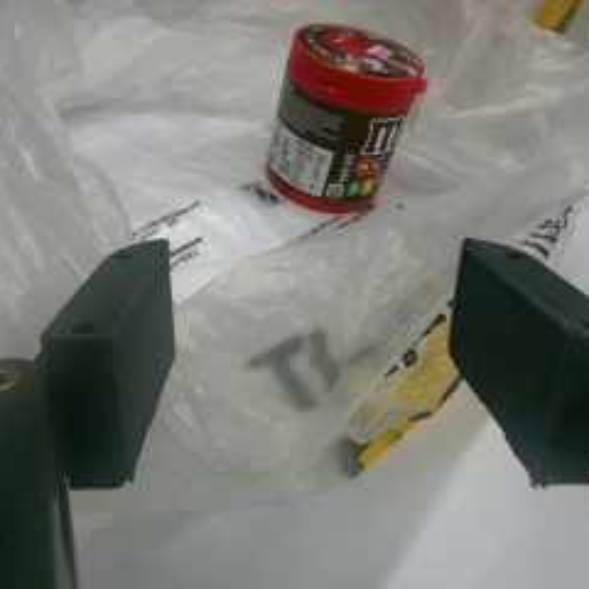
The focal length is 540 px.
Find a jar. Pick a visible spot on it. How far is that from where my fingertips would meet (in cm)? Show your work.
Where the fingertips would meet: at (303, 271), depth ≈ 10.8 cm
Jar: at (344, 116), depth ≈ 24.2 cm
Forward = object depth - fingertip depth = 24.2 - 10.8 = 13.4 cm
Right of the fingertips ≈ 2.5 cm
Down from the fingertips ≈ -7.6 cm
Straight-line distance = √(forward² + right² + down²) = √(13.4² + 2.5² + (-7.6)²) = 15.6 cm
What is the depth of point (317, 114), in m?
0.244
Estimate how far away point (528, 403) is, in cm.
8.5
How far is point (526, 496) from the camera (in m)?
0.187
